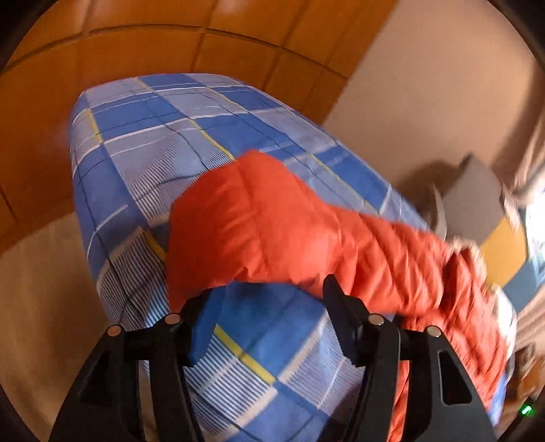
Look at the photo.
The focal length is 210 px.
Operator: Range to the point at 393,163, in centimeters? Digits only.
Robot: 118.9
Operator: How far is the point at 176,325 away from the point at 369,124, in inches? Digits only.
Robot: 60.0
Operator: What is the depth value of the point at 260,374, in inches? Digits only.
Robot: 4.5
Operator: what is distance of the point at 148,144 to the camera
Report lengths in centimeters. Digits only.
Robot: 21.7
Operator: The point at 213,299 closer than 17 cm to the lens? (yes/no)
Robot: Yes
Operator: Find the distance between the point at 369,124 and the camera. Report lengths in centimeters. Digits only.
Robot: 120.3
